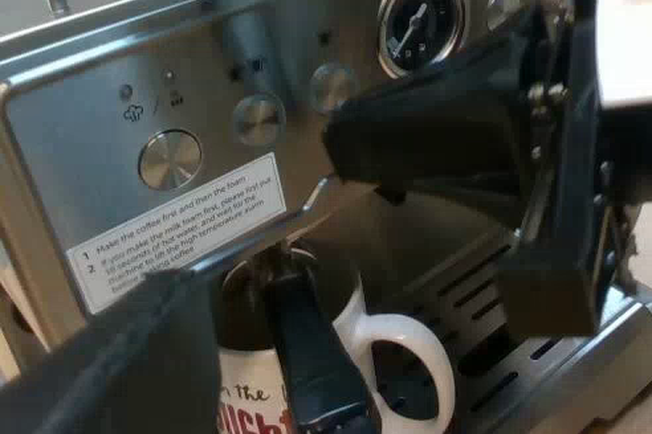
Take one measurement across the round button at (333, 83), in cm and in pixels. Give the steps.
Actual size ≈ 1.7 cm
Opposite edges: (312, 99), (350, 71)
Size in the image = √((350 − 312)² + (99 − 71)²) = 47 px
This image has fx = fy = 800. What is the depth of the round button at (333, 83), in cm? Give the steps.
Distance from the camera = focal length × actual size / size in the image = 800 × 1.7 / 47 = 28.9 cm
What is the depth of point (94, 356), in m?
0.09
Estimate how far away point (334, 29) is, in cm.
26.8
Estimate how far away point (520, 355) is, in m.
0.45
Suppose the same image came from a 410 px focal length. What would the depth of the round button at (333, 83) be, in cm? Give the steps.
Distance from the camera = focal length × actual size / size in the image = 410 × 1.7 / 47 = 14.8 cm
